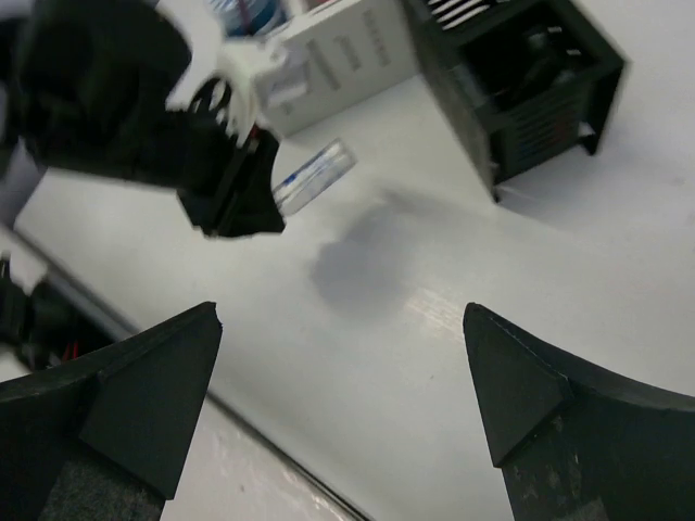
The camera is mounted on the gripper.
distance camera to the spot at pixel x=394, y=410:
15.9 in
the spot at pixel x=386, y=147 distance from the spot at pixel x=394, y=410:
11.2 in
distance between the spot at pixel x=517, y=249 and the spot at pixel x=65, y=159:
14.3 in
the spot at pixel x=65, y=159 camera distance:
9.7 in
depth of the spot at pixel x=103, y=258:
23.3 in
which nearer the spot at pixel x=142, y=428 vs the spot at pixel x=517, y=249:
the spot at pixel x=142, y=428
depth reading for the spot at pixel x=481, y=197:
17.0 in
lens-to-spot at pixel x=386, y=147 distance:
19.2 in
